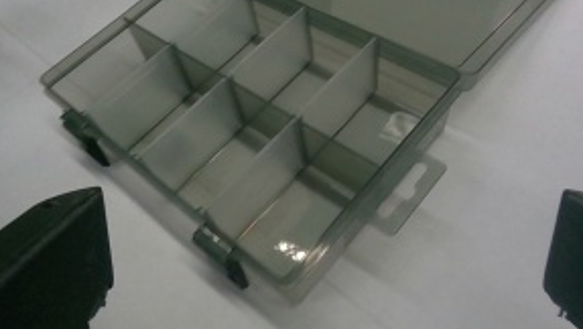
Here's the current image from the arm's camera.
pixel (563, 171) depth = 22 cm.
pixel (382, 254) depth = 21 cm.
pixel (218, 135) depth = 25 cm.
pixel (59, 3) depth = 37 cm.
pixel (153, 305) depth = 21 cm.
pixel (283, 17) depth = 28 cm.
